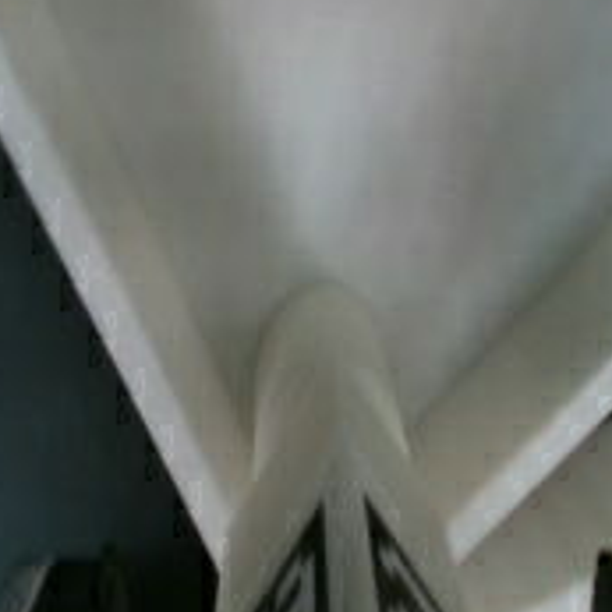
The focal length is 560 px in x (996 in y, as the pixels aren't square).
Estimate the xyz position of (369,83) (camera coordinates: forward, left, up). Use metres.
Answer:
(0.127, -0.015, 0.029)

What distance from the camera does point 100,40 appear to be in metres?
0.120

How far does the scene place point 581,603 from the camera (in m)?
0.132

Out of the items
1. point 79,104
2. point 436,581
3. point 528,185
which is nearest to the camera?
point 436,581

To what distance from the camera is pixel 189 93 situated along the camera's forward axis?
123 mm

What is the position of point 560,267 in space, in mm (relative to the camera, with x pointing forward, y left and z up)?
(141, -65, 6)

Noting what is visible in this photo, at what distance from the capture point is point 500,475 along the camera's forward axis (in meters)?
0.123

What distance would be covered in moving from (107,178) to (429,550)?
0.244ft

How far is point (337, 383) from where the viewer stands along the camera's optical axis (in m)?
0.098

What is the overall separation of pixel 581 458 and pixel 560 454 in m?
0.033

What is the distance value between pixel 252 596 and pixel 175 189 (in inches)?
2.41

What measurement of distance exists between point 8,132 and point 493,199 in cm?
10.3

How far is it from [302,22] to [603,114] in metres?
0.074

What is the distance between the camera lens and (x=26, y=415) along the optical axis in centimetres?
13.7

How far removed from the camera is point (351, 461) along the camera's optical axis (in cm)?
8.5

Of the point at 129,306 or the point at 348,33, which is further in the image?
the point at 348,33

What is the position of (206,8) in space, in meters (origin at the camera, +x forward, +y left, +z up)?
(0.120, 0.021, 0.036)

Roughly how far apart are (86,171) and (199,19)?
0.032 m

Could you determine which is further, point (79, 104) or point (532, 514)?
point (532, 514)

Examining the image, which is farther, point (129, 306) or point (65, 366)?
point (65, 366)

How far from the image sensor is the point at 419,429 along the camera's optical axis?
0.145 m

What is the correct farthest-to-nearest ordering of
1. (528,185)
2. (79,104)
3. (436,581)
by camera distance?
(528,185) → (79,104) → (436,581)

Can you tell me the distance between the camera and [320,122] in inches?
5.02
